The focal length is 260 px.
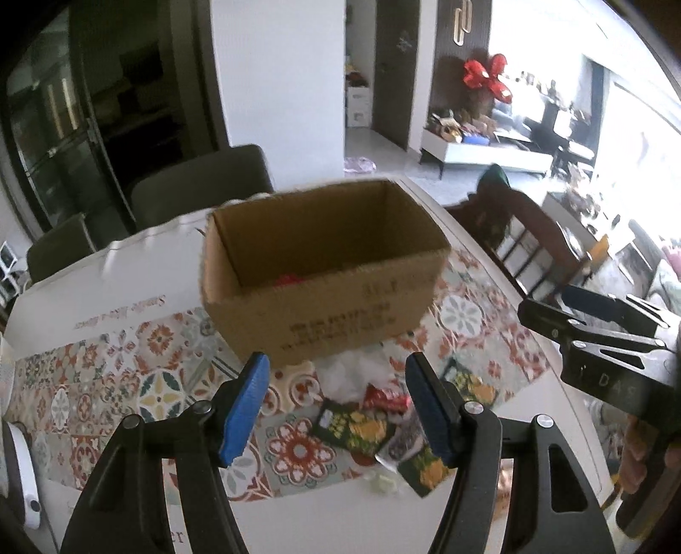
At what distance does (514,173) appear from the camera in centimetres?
242.0

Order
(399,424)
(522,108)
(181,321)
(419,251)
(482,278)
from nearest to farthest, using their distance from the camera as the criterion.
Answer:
(399,424), (419,251), (181,321), (482,278), (522,108)

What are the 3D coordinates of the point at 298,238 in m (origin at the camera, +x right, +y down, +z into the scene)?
(-0.052, -0.068, 0.342)

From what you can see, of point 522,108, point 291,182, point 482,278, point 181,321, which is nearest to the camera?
point 181,321

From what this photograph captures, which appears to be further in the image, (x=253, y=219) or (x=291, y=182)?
(x=291, y=182)

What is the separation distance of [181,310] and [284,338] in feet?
0.744

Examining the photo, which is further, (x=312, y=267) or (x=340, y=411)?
(x=312, y=267)

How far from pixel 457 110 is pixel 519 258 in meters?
1.582

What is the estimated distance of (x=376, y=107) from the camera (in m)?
2.744

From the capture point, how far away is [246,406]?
0.279 ft

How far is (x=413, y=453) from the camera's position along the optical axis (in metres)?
0.243

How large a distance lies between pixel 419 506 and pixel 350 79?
387.0 centimetres

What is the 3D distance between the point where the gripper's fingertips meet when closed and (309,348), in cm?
16.4

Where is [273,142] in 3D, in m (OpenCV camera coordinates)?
(-0.323, -0.739, 1.139)

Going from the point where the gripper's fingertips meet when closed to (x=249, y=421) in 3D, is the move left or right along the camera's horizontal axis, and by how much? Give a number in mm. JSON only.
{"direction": "left", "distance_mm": 33}

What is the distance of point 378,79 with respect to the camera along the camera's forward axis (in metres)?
2.420

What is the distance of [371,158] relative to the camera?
2.374 m

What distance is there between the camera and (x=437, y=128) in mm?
1868

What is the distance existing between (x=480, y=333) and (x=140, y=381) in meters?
0.508

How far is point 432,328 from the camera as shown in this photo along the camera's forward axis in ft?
1.141

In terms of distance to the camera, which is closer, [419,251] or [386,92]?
[419,251]

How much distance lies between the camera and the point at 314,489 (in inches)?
8.70

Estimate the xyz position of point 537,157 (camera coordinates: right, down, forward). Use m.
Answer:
(2.404, -1.592, 2.142)

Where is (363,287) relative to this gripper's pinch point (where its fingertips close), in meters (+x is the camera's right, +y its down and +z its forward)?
(0.023, -0.036, 0.096)

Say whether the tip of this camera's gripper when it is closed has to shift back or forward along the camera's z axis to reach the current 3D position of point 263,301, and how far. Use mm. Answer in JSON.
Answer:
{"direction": "forward", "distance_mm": 72}

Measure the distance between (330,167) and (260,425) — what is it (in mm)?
1389

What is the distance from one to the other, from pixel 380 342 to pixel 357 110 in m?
3.521
